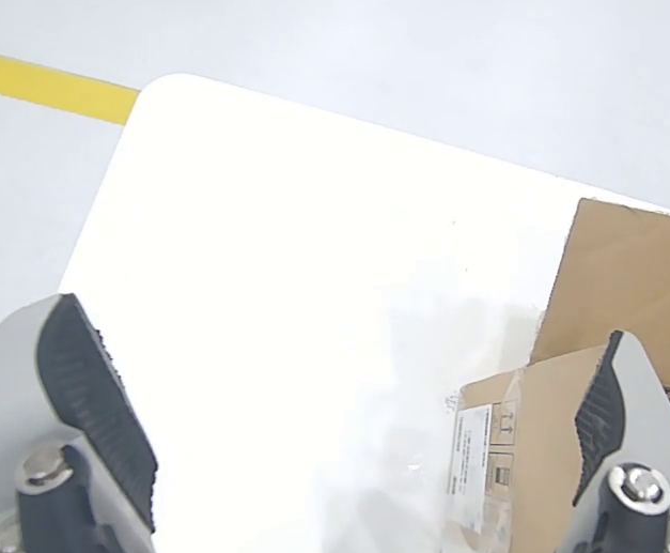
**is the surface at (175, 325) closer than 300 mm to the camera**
No

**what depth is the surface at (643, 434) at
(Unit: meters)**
Around 0.091 m

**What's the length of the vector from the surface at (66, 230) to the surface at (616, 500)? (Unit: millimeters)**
Around 1305 mm

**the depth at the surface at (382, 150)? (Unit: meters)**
Around 0.582 m

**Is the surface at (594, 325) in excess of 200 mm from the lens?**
Yes

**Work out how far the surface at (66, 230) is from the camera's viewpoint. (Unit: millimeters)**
Around 1193 mm

